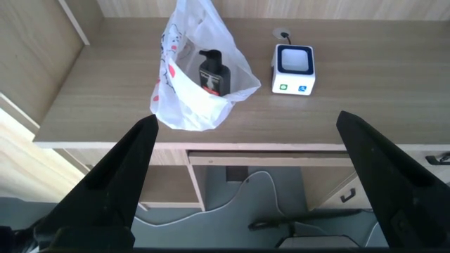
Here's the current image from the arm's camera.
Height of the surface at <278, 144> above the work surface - 0.0 cm
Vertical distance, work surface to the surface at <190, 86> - 11.8 cm
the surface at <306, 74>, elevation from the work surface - 5.7 cm
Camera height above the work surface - 43.7 cm
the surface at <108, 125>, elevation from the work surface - 0.0 cm
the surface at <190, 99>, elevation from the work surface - 9.4 cm
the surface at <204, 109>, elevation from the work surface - 8.1 cm
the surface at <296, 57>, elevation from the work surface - 6.2 cm
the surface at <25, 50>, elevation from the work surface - 10.5 cm
